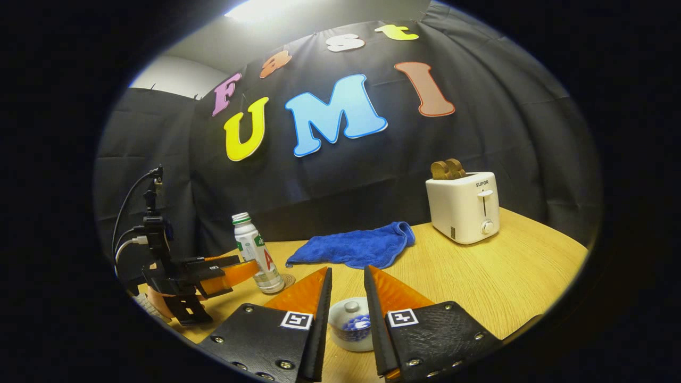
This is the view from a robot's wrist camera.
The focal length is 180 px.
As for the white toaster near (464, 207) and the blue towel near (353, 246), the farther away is the blue towel.
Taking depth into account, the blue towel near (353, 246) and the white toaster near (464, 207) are 0.292 m apart.
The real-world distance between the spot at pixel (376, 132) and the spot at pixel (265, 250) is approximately 0.524 m.
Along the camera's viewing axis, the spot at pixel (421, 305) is 0.071 m out.
